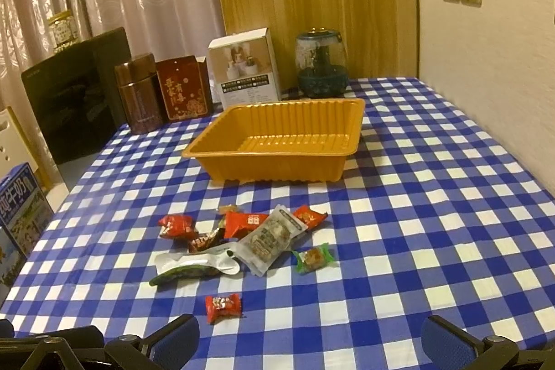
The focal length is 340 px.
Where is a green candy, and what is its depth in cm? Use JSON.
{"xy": [314, 257], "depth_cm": 37.6}
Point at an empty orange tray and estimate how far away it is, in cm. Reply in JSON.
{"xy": [275, 166], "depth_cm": 50.0}
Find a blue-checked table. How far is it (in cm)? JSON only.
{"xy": [448, 231], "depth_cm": 40.2}
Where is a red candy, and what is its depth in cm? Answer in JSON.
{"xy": [223, 307], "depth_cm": 33.9}
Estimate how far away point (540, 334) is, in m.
0.273
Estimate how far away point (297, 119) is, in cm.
62.8
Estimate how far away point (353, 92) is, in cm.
80.3
